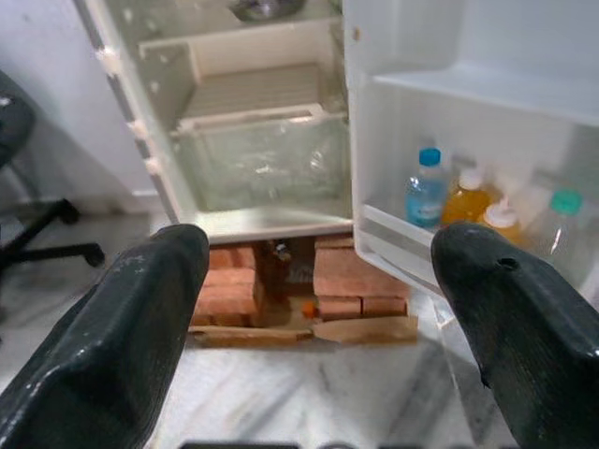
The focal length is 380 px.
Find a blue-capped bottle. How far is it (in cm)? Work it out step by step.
Location: (427, 186)
Opposite edges: (419, 227), (435, 148)
Size in pixels = sqrt((435 - 419)^2 + (227 - 148)^2) = 81 px
Physical size ≈ 12.3 cm
Distance from the camera = focal length * physical size / size in pixels = 380 * 12.3 / 81 = 57.7 cm
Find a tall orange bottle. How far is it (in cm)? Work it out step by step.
Location: (469, 201)
Opposite edges: (452, 192), (485, 208)
Size in pixels = sqrt((485 - 452)^2 + (208 - 192)^2) = 37 px
Physical size ≈ 4.9 cm
Distance from the camera = focal length * physical size / size in pixels = 380 * 4.9 / 37 = 50.3 cm
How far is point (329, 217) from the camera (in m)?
0.89
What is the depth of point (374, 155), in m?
0.61
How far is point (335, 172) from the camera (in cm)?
89.4
